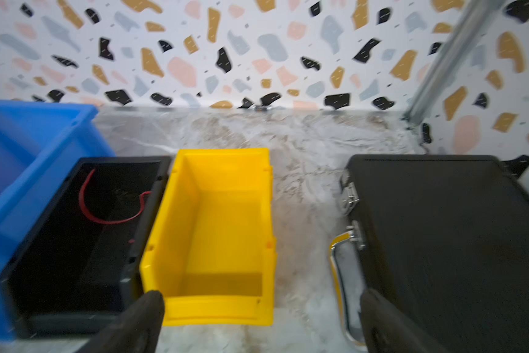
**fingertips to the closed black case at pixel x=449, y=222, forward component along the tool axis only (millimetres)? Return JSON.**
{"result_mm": 120}

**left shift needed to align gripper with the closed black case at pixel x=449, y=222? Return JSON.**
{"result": false}

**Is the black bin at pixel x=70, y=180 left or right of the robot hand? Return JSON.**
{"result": "left"}

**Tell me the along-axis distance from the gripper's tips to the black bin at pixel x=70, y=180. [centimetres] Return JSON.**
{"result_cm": 15.6}

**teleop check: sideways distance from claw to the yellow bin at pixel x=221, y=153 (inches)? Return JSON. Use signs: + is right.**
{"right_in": -2.2}

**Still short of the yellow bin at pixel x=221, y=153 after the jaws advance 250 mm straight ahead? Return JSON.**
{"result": false}

